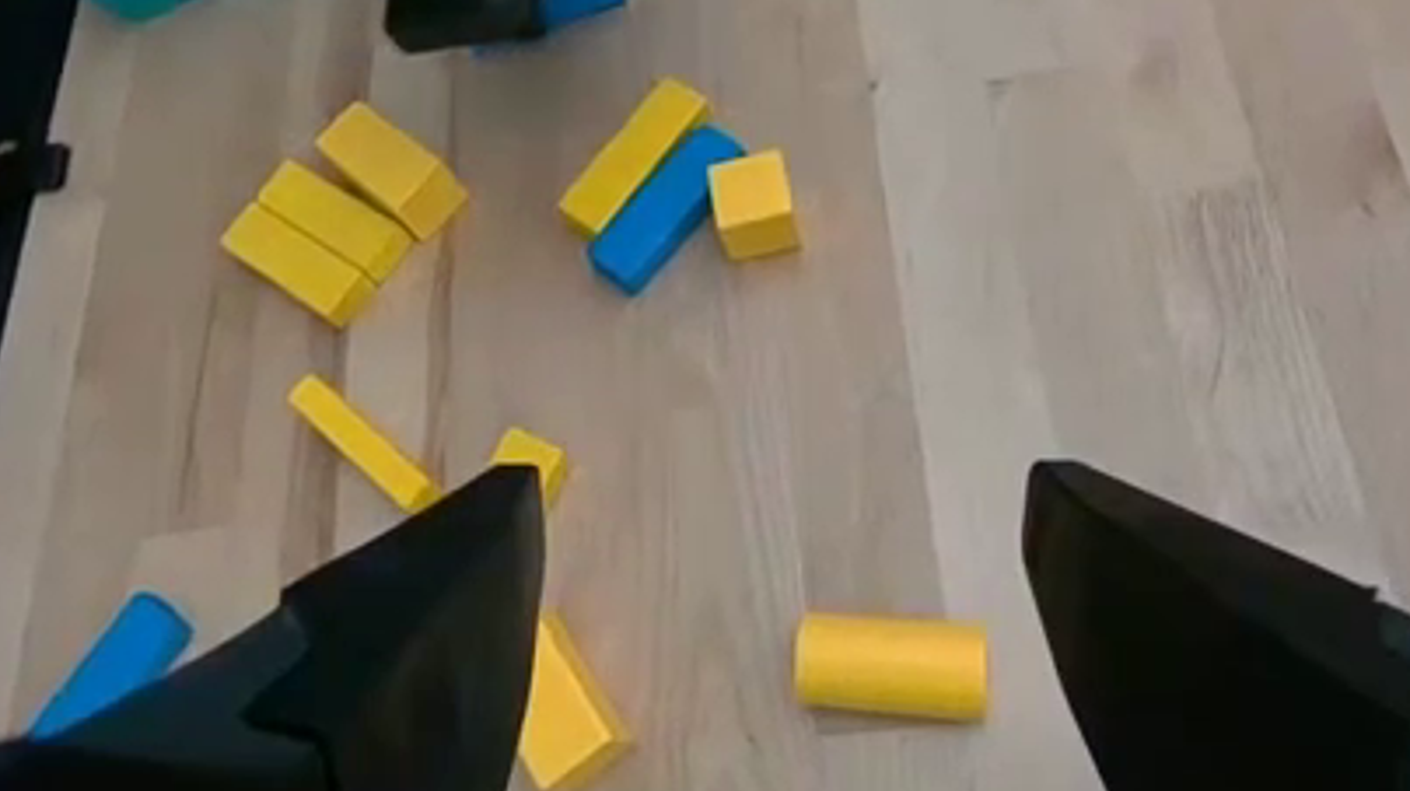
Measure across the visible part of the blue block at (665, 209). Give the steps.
Actual span ≈ 7.8 cm
Endpoints: (606, 278), (728, 138)
Span in the image = sqrt((728 - 606)^2 + (278 - 138)^2) = 186 px
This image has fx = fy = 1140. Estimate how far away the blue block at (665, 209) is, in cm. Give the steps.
Distance from the camera = focal length * actual span / span in the image = 1140 * 7.8 / 186 = 47.8 cm
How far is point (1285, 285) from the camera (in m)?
0.41
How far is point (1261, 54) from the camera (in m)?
0.45
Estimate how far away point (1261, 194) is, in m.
0.42
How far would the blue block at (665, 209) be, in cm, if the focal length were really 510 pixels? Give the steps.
Distance from the camera = focal length * actual span / span in the image = 510 * 7.8 / 186 = 21.4 cm
